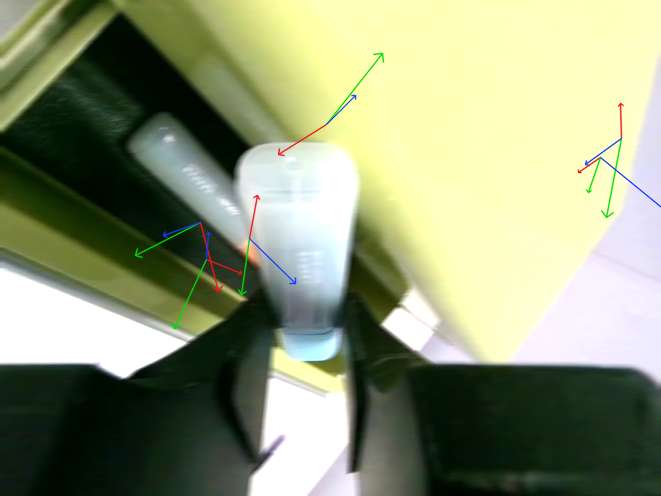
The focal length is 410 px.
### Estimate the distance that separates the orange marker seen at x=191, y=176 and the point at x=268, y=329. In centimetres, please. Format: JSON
{"answer_cm": 9.0}

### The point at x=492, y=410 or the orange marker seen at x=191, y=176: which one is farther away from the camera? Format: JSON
{"answer": "orange marker seen at x=191, y=176"}

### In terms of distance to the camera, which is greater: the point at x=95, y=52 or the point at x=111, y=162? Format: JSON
{"answer": "point at x=111, y=162"}

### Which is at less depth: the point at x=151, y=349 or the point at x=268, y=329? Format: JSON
{"answer": "point at x=268, y=329"}

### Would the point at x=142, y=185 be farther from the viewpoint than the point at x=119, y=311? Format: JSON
{"answer": true}

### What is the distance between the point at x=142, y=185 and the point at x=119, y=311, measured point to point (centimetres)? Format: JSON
{"answer_cm": 6.6}

